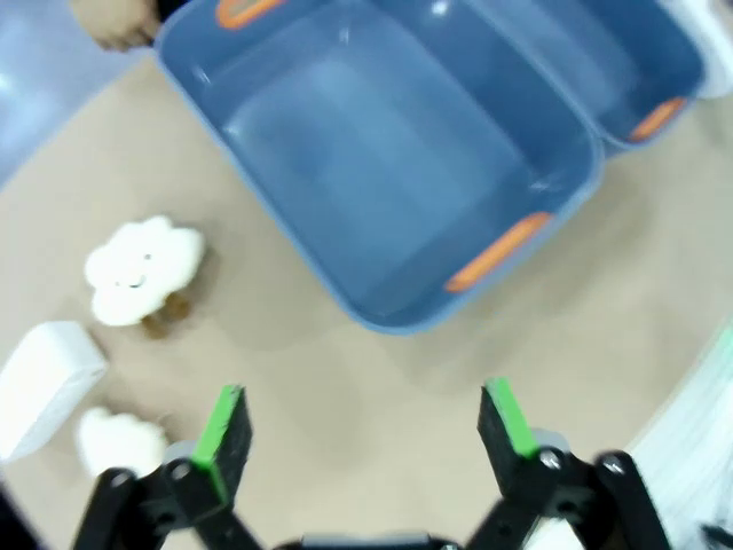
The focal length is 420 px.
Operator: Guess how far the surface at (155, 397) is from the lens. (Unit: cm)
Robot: About 29.6 centimetres.
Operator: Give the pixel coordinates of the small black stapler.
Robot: I can't find the small black stapler in this picture.
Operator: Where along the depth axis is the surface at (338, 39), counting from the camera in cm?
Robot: About 32.6 centimetres.
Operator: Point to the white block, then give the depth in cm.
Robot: (45, 383), 22.7 centimetres
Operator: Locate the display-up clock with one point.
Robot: I don't see the display-up clock anywhere in the frame.
